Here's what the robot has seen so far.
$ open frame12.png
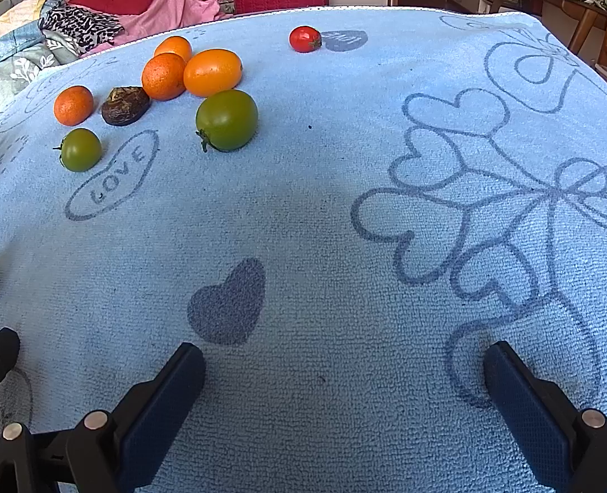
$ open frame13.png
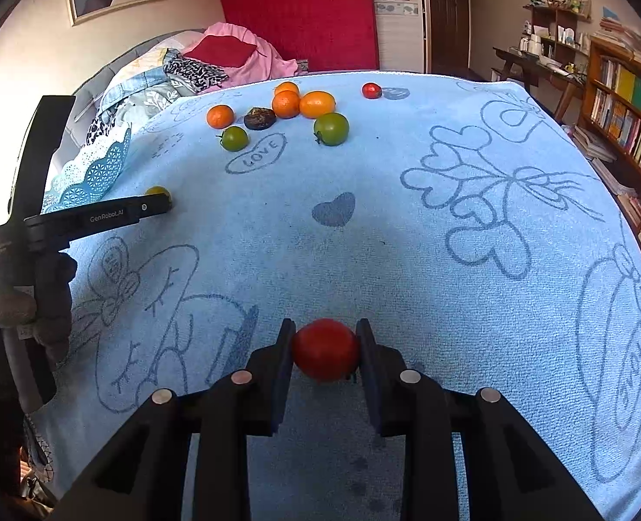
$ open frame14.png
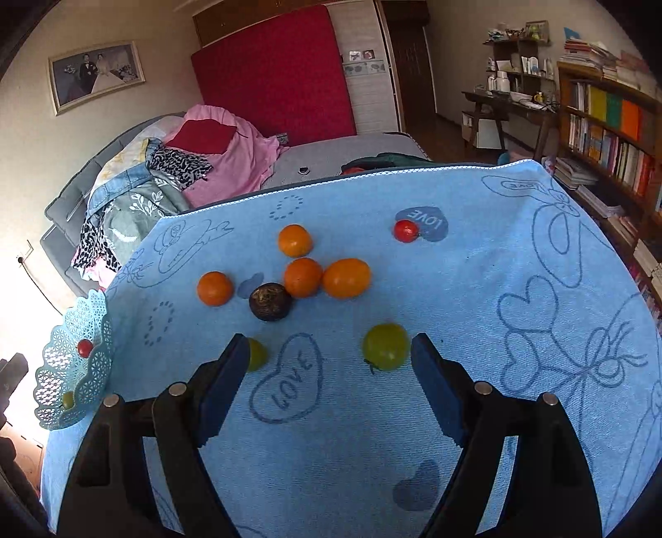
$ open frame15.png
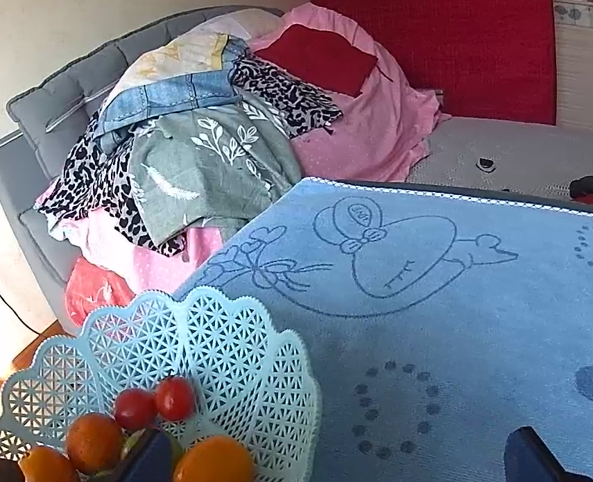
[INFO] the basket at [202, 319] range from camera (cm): 25.9
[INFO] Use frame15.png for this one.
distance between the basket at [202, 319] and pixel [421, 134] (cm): 171.2
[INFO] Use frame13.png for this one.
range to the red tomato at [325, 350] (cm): 10.1
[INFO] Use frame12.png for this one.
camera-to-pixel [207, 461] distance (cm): 9.3
